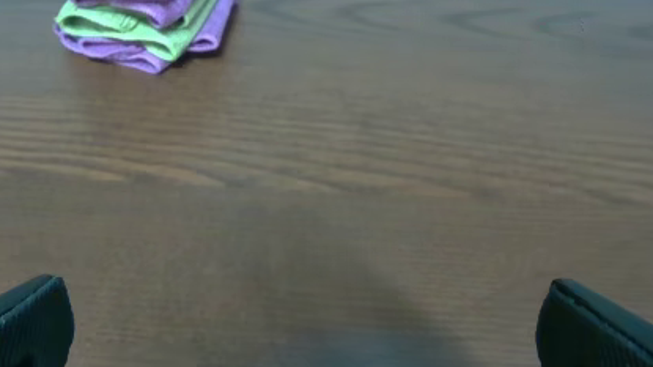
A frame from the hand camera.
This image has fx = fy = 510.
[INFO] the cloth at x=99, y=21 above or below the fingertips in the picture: above
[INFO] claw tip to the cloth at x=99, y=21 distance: 14 inches
